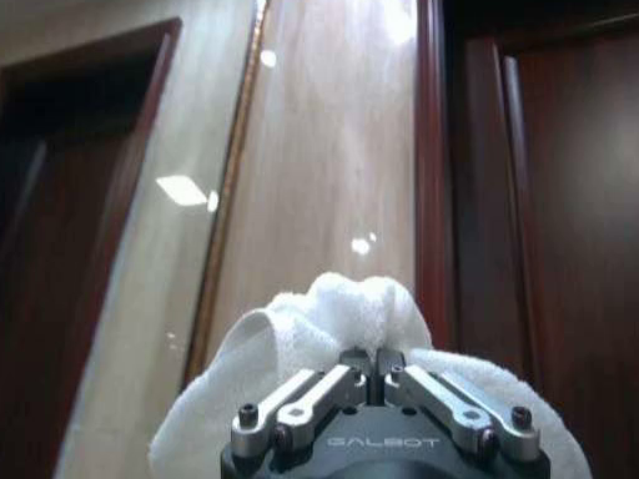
(1) Find the distance between the spot at column 608, row 1 and the camera. In cm, please. No need to be exact. Format: JSON
Solution: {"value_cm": 91}
(2) Give the depth of the spot at column 116, row 344 relative to the camera. In cm, please. No need to be exact. Format: JSON
Solution: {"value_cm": 90}
(3) Which of the two, the spot at column 177, row 84 or the spot at column 6, row 166, is further from the camera? Format: JSON
Solution: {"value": "spot at column 6, row 166"}
(4) Need the farther of the spot at column 89, row 139 and the spot at column 275, row 220 from the camera. Format: JSON
Solution: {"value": "spot at column 89, row 139"}
